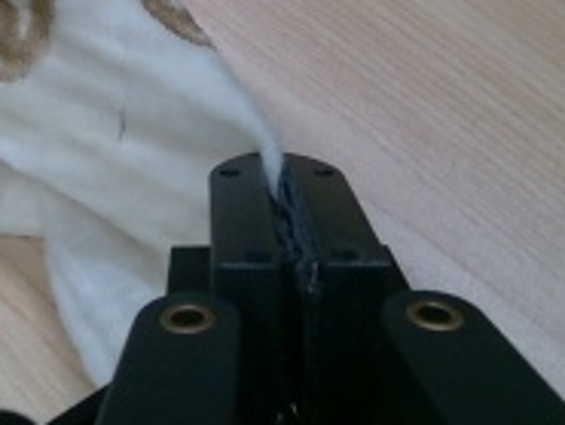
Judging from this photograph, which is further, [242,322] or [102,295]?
[102,295]

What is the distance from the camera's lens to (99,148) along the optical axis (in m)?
0.14

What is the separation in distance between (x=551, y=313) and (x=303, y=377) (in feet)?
0.29

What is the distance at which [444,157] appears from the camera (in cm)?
16.3

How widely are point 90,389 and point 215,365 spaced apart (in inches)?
2.95

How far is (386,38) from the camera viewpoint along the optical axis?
17.7cm

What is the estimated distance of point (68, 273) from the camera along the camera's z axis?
0.439 feet

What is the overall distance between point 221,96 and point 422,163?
59mm

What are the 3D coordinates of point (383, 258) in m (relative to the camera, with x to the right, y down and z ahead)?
(0.011, 0.005, 0.078)

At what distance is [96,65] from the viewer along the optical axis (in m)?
0.14

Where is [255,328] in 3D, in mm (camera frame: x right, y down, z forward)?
(-3, 13, 78)

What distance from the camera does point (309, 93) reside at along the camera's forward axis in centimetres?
16.8

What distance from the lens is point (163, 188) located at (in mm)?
132

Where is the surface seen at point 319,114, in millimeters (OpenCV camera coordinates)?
(9, -24, 166)

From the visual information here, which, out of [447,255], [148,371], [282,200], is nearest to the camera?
[148,371]

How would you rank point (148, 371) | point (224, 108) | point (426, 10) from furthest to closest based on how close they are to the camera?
point (426, 10), point (224, 108), point (148, 371)

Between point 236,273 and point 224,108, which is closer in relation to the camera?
point 236,273

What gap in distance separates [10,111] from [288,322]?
8.8 cm

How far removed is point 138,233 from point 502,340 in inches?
3.16

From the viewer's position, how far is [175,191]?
0.13 meters

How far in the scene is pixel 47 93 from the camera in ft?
0.46

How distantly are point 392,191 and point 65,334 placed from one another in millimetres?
80

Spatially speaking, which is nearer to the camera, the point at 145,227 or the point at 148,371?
the point at 148,371
